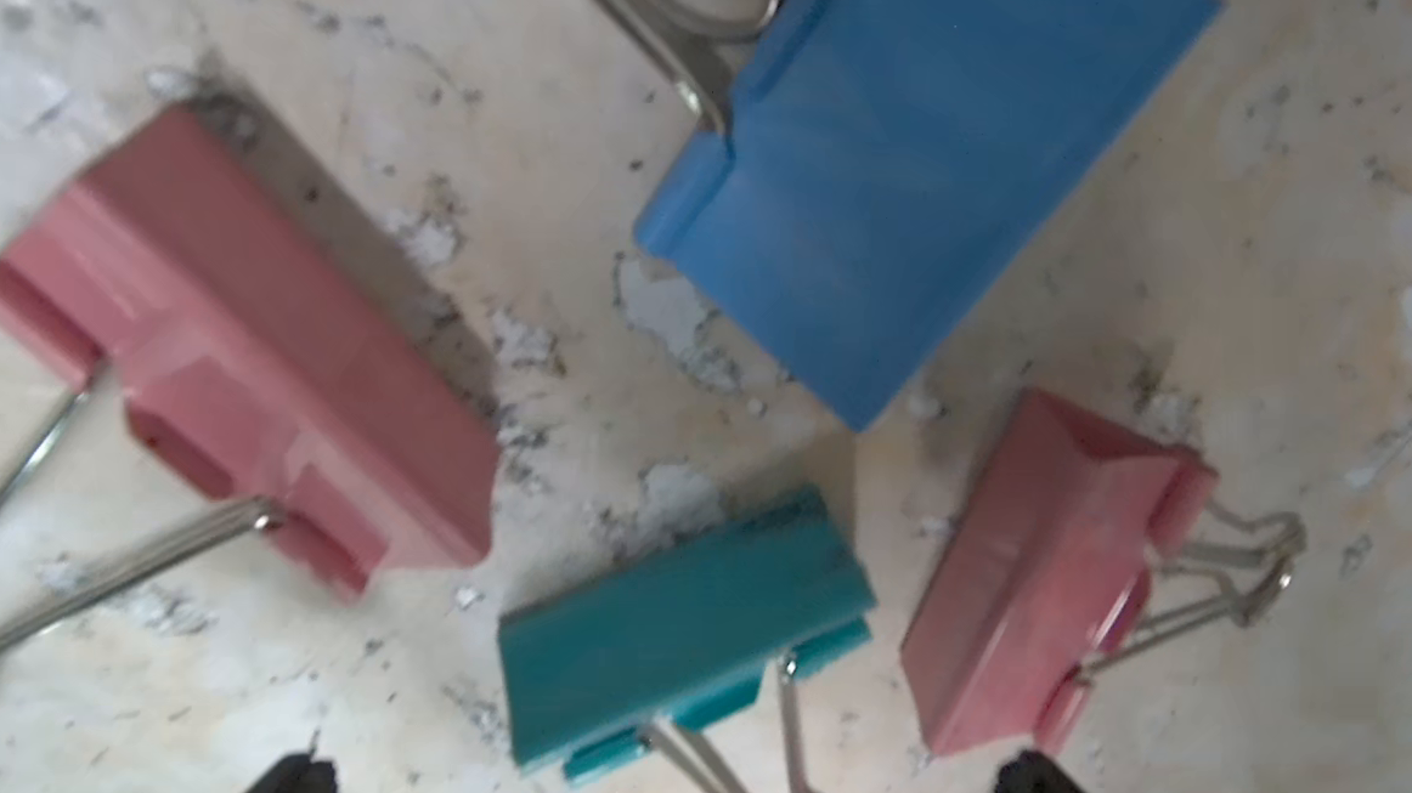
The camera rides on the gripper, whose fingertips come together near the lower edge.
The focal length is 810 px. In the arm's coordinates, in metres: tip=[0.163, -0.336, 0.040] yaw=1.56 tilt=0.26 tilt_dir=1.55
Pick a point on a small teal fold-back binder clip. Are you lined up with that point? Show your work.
Small teal fold-back binder clip: pixel (638, 657)
Spot straight below the gripper: (657, 705)
Offset right in the image ≈ -0.001 m
Offset up in the image ≈ 0.003 m
Image right, in the arm's axes = (cos(yaw), sin(yaw)) = (cos(1.56), sin(1.56)) = (0.011, 1.000)
Image up, in the arm's axes = (-sin(yaw), cos(yaw)) = (-1.000, 0.011)
Move = offset right · image right + offset up · image up = -0.001 · (0.011, 1.000) + 0.003 · (-1.000, 0.011) = (-0.003, -0.001) m
Goal = tip + move = (0.163, -0.336) + (-0.003, -0.001) = (0.160, -0.337) m
Length of the move = √((-0.003)² + (-0.001)²) = 0.003 m
Lined up (within 0.02 m)? 0.003 < 0.02, so yes
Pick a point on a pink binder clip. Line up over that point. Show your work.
Pink binder clip: pixel (161, 278)
Spot straight below the gripper: (657, 705)
Offset right in the image ≈ -0.043 m
Offset up in the image ≈ 0.060 m
Image right, in the arm's axes = (cos(yaw), sin(yaw)) = (cos(1.56), sin(1.56)) = (0.011, 1.000)
Image up, in the arm's axes = (-sin(yaw), cos(yaw)) = (-1.000, 0.011)
Move = offset right · image right + offset up · image up = -0.043 · (0.011, 1.000) + 0.060 · (-1.000, 0.011) = (-0.060, -0.042) m
Goal = tip + move = (0.163, -0.336) + (-0.060, -0.042) = (0.103, -0.378) m
Length of the move = √((-0.060)² + (-0.042)²) = 0.073 m
Already lined up (within 0.02 m)? 0.073 ≥ 0.02, so no
